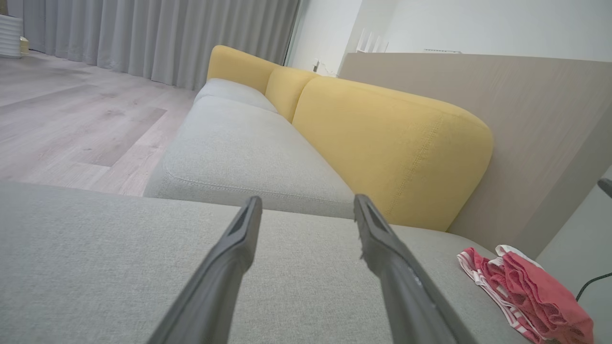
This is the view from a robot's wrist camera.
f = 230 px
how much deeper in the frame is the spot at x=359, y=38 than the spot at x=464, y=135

The spot at x=359, y=38 is farther by 3.6 feet.

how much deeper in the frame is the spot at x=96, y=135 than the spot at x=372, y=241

The spot at x=96, y=135 is farther by 3.7 feet.

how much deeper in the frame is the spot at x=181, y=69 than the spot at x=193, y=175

The spot at x=181, y=69 is farther by 8.4 feet.

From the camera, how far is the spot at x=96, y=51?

8.9 feet.

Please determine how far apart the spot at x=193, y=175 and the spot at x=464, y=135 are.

2.3 feet

